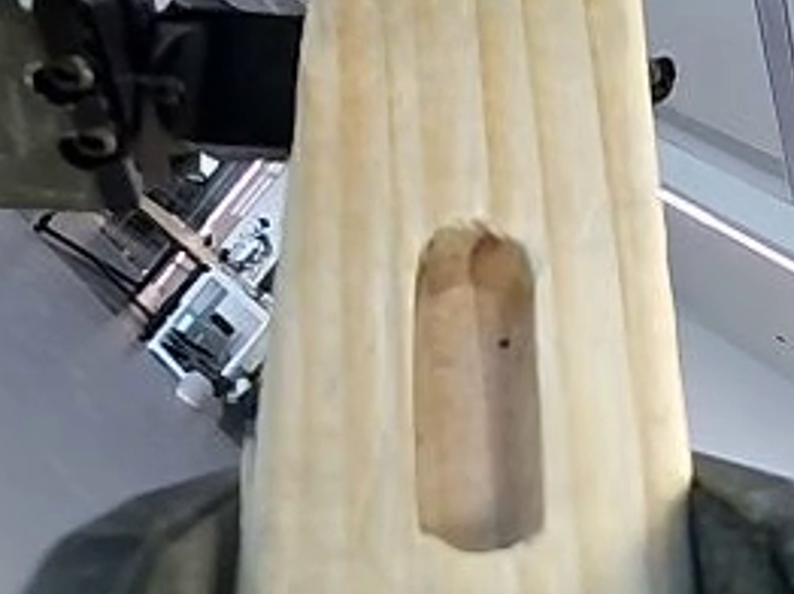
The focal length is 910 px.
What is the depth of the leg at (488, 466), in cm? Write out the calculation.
Real span: about 4.1 cm
Endpoints: (256, 466), (689, 466)
Apparent span = 689 - 256 = 433 px
Distance from the camera = focal length * real span / apparent span = 910 * 4.1 / 433 = 8.6 cm
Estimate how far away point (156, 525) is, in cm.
7.5
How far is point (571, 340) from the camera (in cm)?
9.2
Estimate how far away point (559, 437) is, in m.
0.087
